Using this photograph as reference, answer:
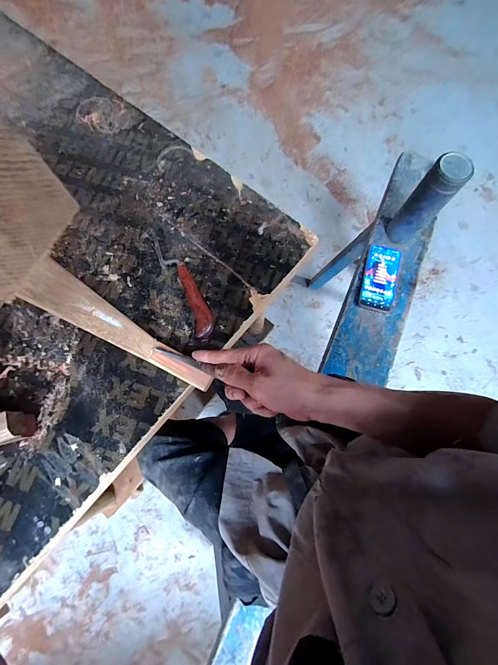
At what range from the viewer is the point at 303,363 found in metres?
1.127

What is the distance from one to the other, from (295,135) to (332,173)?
252 millimetres

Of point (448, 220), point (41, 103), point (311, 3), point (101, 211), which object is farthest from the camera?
point (311, 3)

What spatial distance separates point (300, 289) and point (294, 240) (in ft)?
2.404

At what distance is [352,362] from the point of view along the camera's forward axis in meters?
0.650

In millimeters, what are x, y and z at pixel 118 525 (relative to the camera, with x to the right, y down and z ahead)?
(-430, 633, 977)

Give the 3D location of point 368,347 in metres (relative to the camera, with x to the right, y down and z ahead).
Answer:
(0.266, 0.033, 0.662)

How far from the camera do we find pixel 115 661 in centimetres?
88.1

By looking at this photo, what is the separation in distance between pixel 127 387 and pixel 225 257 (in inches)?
9.58

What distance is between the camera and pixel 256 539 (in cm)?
44.6

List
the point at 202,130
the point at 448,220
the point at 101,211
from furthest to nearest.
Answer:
the point at 202,130 → the point at 448,220 → the point at 101,211

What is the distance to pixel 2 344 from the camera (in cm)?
43.1

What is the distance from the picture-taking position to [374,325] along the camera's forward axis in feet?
2.210

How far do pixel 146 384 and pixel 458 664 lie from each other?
380 millimetres

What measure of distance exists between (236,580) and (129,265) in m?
0.520

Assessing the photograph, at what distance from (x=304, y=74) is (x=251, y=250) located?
5.035 ft

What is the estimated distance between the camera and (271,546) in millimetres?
430

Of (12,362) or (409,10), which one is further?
(409,10)

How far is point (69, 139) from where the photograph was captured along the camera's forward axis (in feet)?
1.729

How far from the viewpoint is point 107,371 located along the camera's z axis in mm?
424

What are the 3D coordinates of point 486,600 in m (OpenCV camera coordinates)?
(0.127, 0.143, 0.159)

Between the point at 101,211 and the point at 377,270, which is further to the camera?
the point at 377,270

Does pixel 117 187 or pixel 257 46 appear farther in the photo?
pixel 257 46
